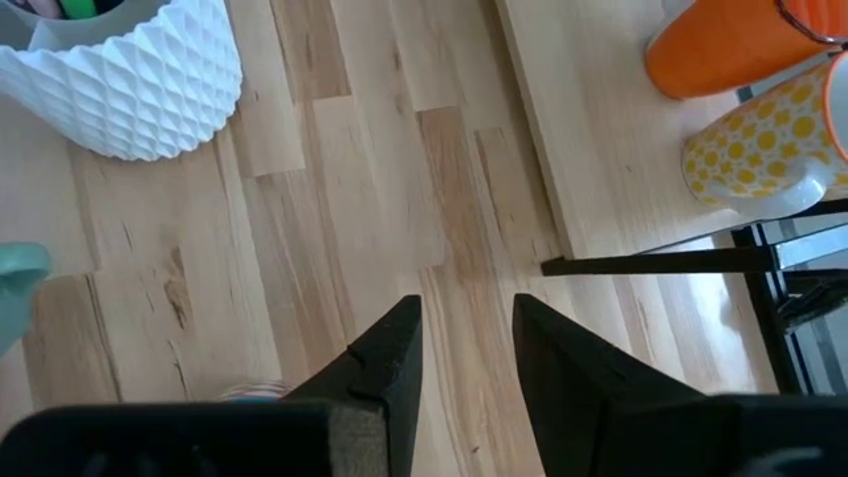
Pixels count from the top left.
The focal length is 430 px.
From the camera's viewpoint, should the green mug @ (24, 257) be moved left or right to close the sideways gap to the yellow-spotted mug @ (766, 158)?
Right
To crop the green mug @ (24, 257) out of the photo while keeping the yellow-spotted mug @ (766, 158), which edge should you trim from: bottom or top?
Bottom
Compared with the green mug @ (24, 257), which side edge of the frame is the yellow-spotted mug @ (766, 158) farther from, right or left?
Left
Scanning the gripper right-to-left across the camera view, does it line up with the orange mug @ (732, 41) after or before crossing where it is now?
Before
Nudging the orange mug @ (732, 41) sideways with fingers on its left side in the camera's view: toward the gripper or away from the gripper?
Away from the gripper
